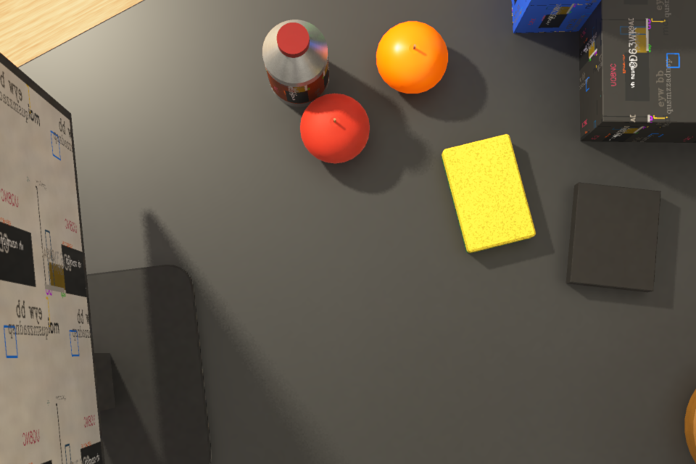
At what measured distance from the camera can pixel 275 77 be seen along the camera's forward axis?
3.328ft

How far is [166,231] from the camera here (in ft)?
3.583

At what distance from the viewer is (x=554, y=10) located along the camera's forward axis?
1044 mm

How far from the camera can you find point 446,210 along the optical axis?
109.5 cm

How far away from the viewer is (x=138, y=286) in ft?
3.529

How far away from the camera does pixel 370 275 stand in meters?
1.088

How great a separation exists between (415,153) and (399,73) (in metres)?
0.093

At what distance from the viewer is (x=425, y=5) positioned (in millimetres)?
1120

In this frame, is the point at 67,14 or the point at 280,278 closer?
the point at 280,278

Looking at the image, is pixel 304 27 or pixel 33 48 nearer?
pixel 304 27

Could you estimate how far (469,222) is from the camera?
1.069 m

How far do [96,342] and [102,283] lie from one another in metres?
0.061

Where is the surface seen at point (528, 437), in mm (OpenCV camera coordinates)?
(184, 209, 1070)

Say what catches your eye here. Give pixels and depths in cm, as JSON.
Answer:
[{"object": "sponge", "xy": [488, 193], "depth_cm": 107.3}]

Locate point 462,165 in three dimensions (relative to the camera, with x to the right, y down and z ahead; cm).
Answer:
(11.7, -6.8, 107.6)

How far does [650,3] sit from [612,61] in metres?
0.070

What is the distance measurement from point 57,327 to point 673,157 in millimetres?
647
